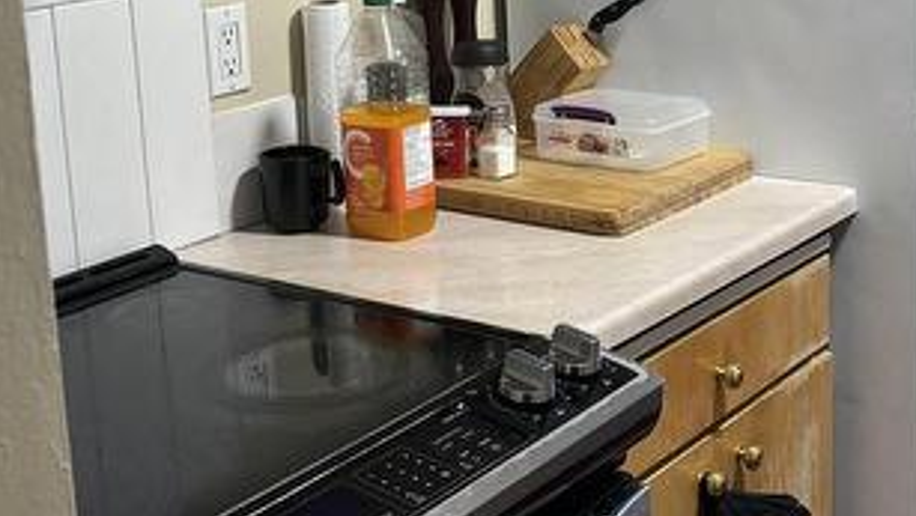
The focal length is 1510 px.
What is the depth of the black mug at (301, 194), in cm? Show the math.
Edges: (299, 143), (298, 234)
Physical span ≈ 11.3 cm
Apparent span = √((299 − 298)² + (234 − 143)²) = 91 px
Depth = focal length × physical span ÷ apparent span = 1510 × 11.3 ÷ 91 = 187.5 cm
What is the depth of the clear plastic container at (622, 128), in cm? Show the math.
Edges: (533, 121), (711, 138)
Physical span ≈ 23.9 cm
Apparent span = √((711 − 533)² + (138 − 121)²) = 179 px
Depth = focal length × physical span ÷ apparent span = 1510 × 23.9 ÷ 179 = 201.6 cm
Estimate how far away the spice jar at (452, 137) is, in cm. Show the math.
Edges: (451, 104), (455, 178)
Physical span ≈ 9.8 cm
Apparent span = √((455 − 451)² + (178 − 104)²) = 74 px
Depth = focal length × physical span ÷ apparent span = 1510 × 9.8 ÷ 74 = 200.0 cm
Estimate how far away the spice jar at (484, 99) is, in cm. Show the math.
Edges: (475, 39), (495, 180)
Physical span ≈ 19.0 cm
Apparent span = √((495 − 475)² + (180 − 39)²) = 142 px
Depth = focal length × physical span ÷ apparent span = 1510 × 19.0 ÷ 142 = 202.0 cm
